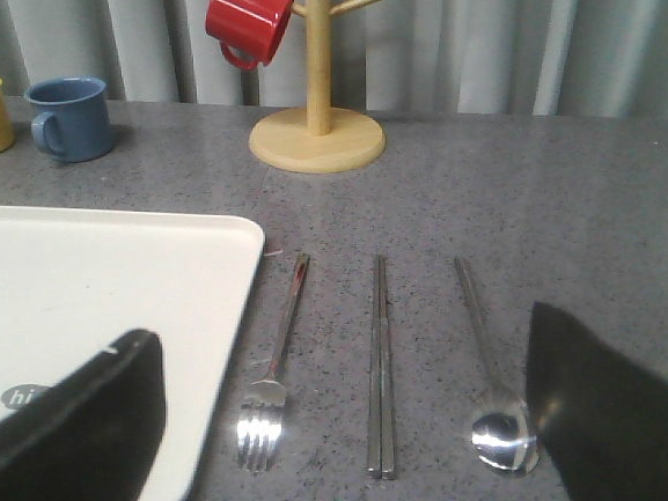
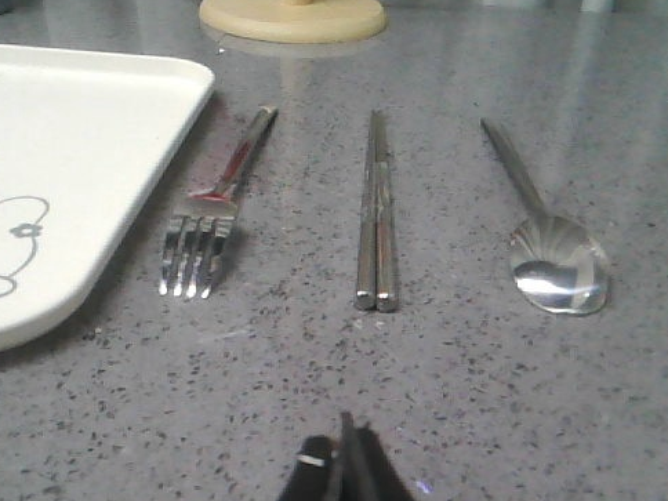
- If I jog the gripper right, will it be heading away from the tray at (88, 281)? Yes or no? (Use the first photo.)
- yes
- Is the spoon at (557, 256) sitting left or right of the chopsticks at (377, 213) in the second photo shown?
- right
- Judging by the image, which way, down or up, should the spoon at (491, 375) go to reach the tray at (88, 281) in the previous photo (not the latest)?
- up
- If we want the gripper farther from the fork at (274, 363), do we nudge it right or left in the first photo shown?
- right
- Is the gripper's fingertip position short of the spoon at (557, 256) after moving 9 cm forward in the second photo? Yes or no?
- yes
